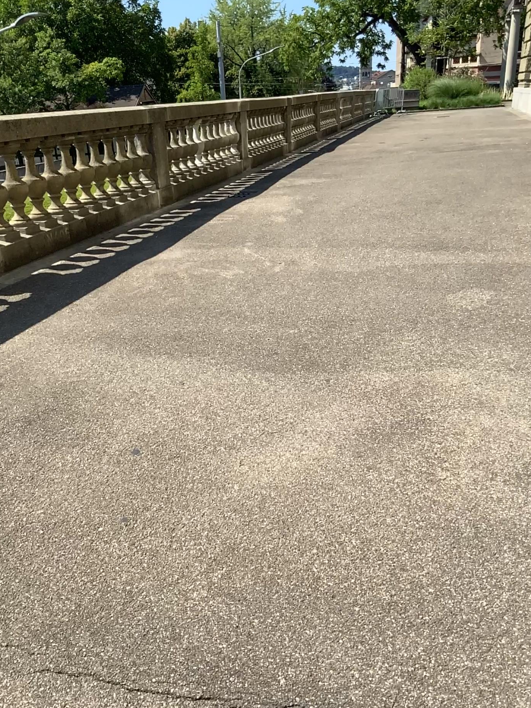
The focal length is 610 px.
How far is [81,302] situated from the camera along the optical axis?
3.90m

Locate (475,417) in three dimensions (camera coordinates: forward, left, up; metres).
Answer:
(2.32, -0.79, -0.24)

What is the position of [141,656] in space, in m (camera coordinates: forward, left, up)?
(1.39, 0.28, -0.68)

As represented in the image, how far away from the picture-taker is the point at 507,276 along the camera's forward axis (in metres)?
3.86

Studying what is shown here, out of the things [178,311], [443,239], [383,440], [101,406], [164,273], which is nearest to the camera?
[383,440]

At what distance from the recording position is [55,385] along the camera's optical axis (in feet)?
9.06

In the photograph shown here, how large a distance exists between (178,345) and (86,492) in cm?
125

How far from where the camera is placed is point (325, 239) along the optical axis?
4.95m

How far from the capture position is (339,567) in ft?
5.38

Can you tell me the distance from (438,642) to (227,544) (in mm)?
611

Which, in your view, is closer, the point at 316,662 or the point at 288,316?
the point at 316,662

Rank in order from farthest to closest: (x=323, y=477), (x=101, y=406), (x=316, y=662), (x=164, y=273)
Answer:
(x=164, y=273), (x=101, y=406), (x=323, y=477), (x=316, y=662)

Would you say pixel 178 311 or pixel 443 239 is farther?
pixel 443 239

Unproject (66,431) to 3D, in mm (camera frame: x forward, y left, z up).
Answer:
(2370, 768, -301)

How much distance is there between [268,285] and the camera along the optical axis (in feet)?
13.0

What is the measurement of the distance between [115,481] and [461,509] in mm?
1105

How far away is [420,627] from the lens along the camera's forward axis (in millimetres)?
1447

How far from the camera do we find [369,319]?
3332 millimetres

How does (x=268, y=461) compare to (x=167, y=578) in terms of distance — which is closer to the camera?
(x=167, y=578)

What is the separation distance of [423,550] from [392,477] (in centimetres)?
34

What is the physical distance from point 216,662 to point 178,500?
63 cm

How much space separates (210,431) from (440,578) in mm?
1032

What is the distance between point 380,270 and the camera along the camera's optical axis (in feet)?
13.5
